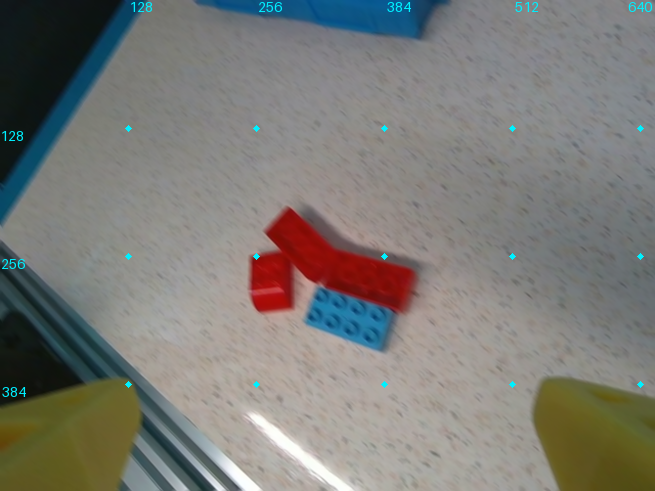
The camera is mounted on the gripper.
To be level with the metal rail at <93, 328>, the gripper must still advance 27.6 cm.
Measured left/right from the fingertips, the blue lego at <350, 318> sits 1.4 cm to the right.
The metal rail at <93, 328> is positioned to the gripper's left.
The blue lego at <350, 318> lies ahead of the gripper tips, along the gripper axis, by 17.8 cm.
